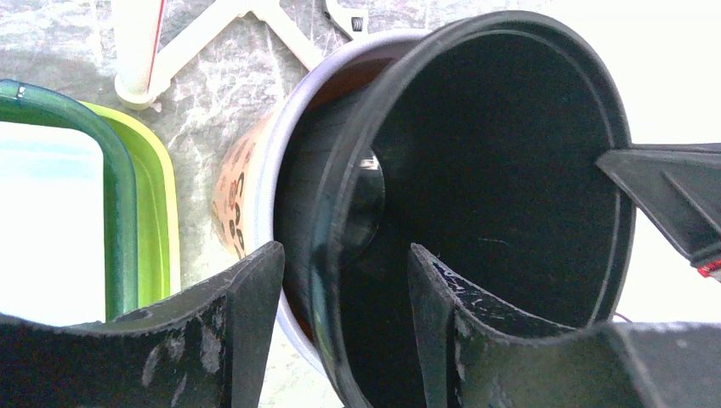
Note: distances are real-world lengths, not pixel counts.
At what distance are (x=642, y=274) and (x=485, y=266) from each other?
65.6cm

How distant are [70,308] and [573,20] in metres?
1.008

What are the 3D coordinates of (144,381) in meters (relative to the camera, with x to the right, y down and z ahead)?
(-0.034, 0.027, 0.057)

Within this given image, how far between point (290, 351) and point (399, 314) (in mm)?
258

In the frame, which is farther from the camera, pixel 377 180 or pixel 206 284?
pixel 377 180

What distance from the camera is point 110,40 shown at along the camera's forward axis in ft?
1.249

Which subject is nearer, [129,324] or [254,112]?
[129,324]

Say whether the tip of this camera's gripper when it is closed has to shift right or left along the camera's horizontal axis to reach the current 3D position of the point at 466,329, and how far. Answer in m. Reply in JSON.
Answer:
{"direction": "right", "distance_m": 0.026}

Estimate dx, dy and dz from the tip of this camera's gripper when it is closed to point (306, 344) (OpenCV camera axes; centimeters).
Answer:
(-2.4, 6.1, 5.9)

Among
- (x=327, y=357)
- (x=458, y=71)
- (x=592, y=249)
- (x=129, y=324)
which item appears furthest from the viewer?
(x=592, y=249)

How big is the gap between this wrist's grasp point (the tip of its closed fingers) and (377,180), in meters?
0.227

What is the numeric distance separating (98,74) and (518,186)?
426 millimetres

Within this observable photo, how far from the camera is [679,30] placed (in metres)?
0.659

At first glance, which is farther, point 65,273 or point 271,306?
point 65,273

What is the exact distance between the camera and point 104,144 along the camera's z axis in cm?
29.8

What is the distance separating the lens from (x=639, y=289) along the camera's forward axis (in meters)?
0.761

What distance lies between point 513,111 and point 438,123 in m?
0.060

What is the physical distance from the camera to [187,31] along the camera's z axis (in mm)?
399

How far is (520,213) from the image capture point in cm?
30.4

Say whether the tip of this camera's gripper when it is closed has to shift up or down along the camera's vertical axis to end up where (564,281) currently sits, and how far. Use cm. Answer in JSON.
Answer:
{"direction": "down", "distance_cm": 4.1}

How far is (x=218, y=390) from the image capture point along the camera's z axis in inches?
3.23

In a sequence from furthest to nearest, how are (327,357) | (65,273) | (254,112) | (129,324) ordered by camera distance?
1. (254,112)
2. (65,273)
3. (327,357)
4. (129,324)

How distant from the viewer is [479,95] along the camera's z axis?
268mm

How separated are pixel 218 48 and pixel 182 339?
449mm

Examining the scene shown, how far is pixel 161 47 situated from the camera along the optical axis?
405 millimetres

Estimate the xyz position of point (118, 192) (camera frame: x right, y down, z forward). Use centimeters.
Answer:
(-20.1, -1.2, 30.3)

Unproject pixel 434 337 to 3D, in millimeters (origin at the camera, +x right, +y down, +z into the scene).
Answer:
(20, 35, 96)
